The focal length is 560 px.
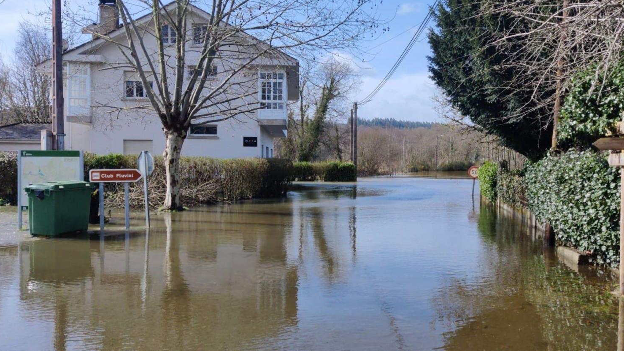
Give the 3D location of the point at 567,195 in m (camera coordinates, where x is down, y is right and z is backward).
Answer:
(0.31, 4.07, -8.75)

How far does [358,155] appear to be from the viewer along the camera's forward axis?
220ft

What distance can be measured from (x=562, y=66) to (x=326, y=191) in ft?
72.4

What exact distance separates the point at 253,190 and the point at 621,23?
17.9 m

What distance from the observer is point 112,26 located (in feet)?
83.3

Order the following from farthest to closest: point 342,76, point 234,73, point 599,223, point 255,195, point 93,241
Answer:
point 342,76, point 255,195, point 234,73, point 93,241, point 599,223

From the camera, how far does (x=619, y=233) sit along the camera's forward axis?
7.26 metres

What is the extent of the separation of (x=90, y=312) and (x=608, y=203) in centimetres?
655

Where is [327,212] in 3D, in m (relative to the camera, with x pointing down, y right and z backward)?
(1.17, 0.49, -17.48)

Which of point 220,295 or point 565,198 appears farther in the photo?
point 565,198

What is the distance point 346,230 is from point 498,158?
19152mm

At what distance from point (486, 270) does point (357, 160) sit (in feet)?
186

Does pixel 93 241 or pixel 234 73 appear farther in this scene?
pixel 234 73

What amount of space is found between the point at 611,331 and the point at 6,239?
34.7 ft

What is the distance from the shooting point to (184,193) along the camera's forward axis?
62.5 feet

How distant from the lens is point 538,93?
516 inches

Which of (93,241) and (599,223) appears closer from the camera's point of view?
(599,223)

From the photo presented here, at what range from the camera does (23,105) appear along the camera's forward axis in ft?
151

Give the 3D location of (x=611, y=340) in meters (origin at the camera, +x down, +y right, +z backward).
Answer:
(1.52, 2.76, -5.04)

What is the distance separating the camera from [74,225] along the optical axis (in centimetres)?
1171

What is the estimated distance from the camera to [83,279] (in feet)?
25.1

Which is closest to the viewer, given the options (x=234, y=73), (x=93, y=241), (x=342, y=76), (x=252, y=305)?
(x=252, y=305)

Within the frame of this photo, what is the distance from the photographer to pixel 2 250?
9.89 metres
